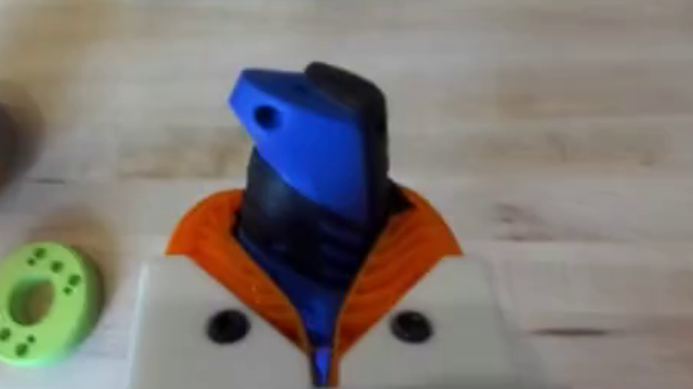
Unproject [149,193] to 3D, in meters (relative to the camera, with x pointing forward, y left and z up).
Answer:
(0.445, 0.159, 0.001)

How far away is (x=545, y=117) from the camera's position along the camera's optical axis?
44.5 cm

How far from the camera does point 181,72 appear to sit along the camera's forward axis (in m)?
0.49

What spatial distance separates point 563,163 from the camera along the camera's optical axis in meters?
0.43

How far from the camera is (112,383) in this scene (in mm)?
386

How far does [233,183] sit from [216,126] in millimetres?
57

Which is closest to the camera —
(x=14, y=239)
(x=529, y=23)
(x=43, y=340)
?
(x=43, y=340)

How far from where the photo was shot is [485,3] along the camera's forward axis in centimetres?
49.2

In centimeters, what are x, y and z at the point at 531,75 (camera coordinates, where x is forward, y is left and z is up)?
(46.0, -14.8, 9.6)

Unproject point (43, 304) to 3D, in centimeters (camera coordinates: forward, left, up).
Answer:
(40.6, 22.5, -8.2)

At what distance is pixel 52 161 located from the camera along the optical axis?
1.524 ft

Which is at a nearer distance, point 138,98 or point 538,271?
point 538,271

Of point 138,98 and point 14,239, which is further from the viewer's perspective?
point 138,98

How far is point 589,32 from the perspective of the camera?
1.547 ft

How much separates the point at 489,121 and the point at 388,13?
13.7 cm

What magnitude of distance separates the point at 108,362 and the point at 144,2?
333mm

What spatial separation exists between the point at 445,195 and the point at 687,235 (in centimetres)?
16.4

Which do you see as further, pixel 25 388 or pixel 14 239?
pixel 14 239

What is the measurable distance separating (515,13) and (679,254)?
23.1cm

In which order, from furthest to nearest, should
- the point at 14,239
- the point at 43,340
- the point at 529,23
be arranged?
the point at 529,23
the point at 14,239
the point at 43,340

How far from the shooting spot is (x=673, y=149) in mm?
426

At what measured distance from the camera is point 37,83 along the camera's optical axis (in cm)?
49.9

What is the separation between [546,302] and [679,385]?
8.8cm
